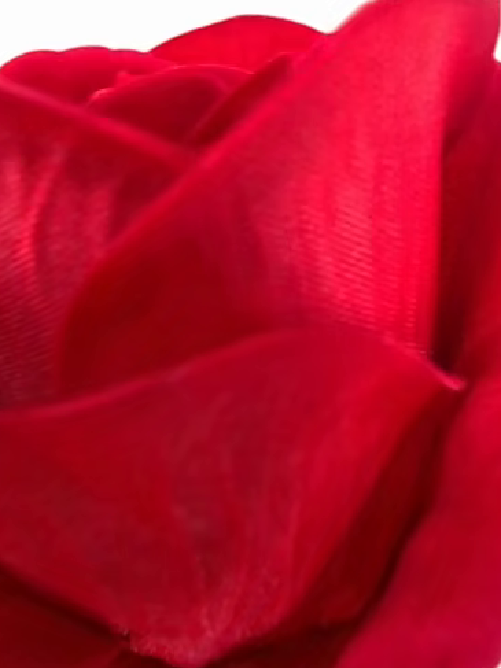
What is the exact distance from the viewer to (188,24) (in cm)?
20.3

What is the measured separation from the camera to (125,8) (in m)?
0.21

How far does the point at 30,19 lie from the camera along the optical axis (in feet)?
0.72

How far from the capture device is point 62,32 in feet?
0.71

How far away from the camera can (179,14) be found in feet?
0.67

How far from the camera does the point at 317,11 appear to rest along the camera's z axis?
189mm

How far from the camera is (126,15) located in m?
0.21

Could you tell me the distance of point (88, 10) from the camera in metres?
0.21
